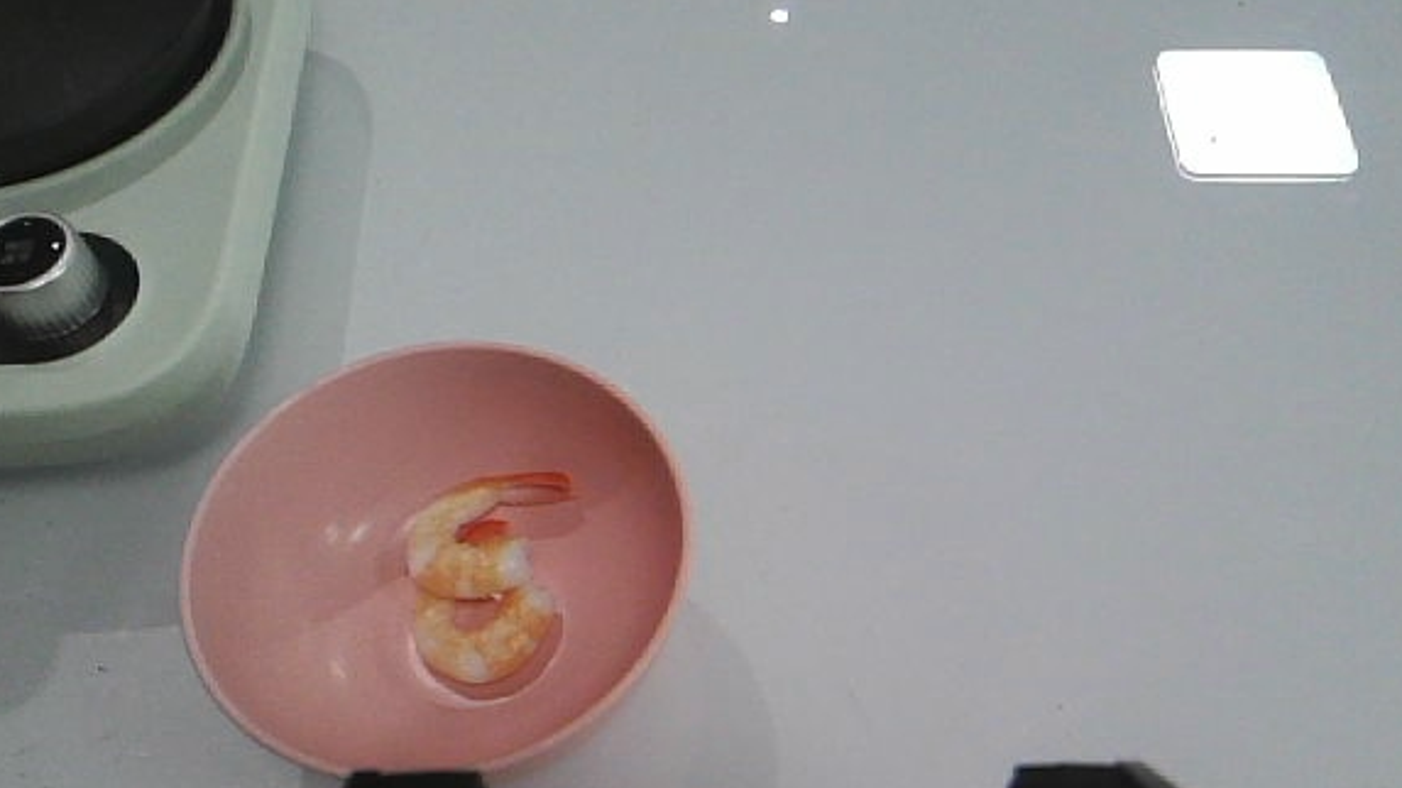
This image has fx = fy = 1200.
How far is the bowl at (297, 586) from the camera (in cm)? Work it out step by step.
Real size ~ 13.2 cm
Opposite edges: (183, 561), (687, 552)
Size in pixels = sqrt((687 - 183)**2 + (561 - 552)**2) = 504 px
Depth = focal length * real size / size in pixels = 1200 * 13.2 / 504 = 31.4 cm
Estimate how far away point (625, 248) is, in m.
0.453
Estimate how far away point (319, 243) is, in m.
0.455
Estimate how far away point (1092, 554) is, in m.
0.386
